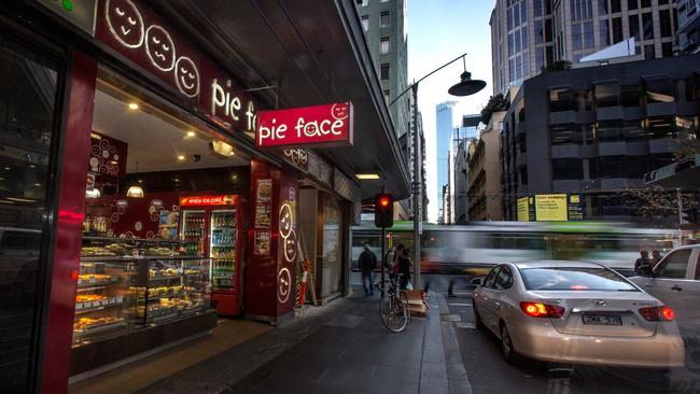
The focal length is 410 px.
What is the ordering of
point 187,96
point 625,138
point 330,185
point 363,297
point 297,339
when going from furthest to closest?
1. point 625,138
2. point 363,297
3. point 330,185
4. point 297,339
5. point 187,96

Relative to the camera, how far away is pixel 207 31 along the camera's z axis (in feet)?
16.0

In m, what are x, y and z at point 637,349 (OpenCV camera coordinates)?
(3.30, 1.75, 4.71)

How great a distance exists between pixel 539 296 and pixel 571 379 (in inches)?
43.1

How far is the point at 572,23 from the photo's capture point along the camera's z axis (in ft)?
213

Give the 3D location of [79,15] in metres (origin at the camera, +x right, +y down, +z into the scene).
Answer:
(-2.11, -1.42, 3.20)

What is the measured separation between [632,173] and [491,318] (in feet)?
120

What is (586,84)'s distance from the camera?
38188 mm

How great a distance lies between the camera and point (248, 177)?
953cm

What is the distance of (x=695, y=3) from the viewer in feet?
157

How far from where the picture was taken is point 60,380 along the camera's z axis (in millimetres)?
3346

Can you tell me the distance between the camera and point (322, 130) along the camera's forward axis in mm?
5164

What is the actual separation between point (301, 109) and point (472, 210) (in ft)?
226

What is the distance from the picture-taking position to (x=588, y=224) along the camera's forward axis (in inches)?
712

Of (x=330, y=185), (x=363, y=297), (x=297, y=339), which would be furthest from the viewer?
(x=363, y=297)

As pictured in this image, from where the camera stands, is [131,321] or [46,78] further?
[131,321]

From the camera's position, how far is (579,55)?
6406 cm

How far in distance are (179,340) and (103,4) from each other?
464cm

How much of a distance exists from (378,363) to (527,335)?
200cm

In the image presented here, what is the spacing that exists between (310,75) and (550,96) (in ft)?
128

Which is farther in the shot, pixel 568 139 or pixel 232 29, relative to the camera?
pixel 568 139

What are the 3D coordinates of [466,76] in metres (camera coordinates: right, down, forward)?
(3.01, -3.09, 10.57)

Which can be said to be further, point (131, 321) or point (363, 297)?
point (363, 297)
